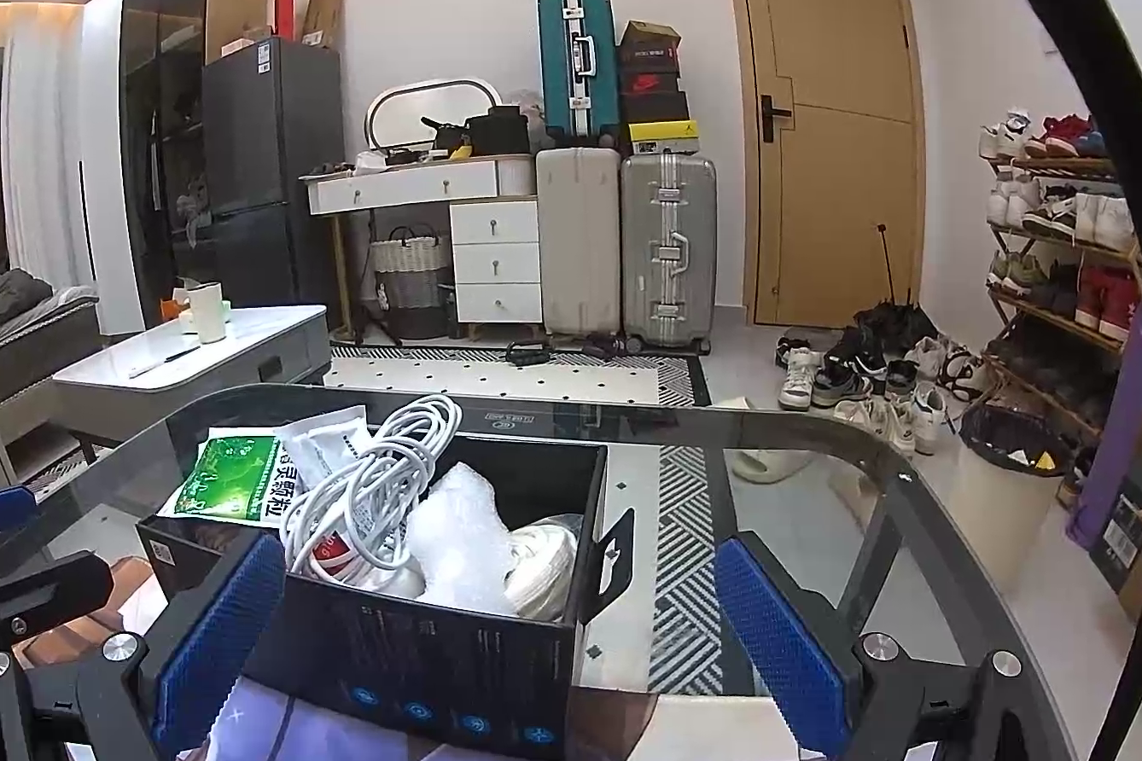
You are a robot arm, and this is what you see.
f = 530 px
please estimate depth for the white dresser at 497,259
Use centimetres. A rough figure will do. 196 centimetres
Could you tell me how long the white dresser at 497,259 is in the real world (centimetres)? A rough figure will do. 48 centimetres
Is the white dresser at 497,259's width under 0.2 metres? no
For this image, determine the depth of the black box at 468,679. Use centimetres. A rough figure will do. 15 centimetres
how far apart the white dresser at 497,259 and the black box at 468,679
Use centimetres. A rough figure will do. 190 centimetres
